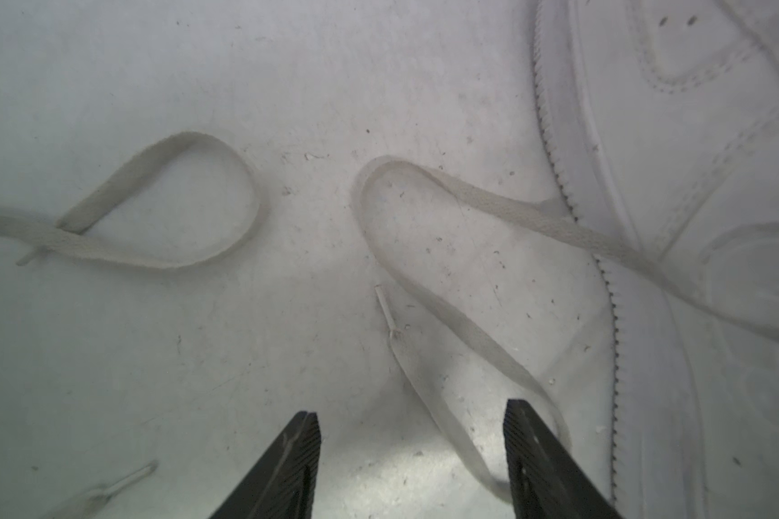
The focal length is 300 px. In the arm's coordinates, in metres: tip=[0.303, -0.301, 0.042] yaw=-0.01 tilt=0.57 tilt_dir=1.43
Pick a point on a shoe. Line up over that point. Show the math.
Shoe: at (675, 64)
Where the gripper would land: (389, 393)
Error right in the picture ≈ 0.073 m
Error up in the picture ≈ 0.095 m
Picture right, in the arm's axes = (cos(yaw), sin(yaw)) = (cos(-0.01), sin(-0.01)) = (1.000, -0.010)
Picture up, in the arm's axes = (-sin(yaw), cos(yaw)) = (0.010, 1.000)
Move = error right * picture right + error up * picture up = 0.073 * (1.000, -0.010) + 0.095 * (0.010, 1.000) = (0.074, 0.094) m
Target = tip + move = (0.303, -0.301) + (0.074, 0.094) = (0.377, -0.207) m
Length of the move = sqrt(0.074^2 + 0.094^2) = 0.120 m
Lined up already (within 0.02 m)? 0.120 >= 0.02, so no
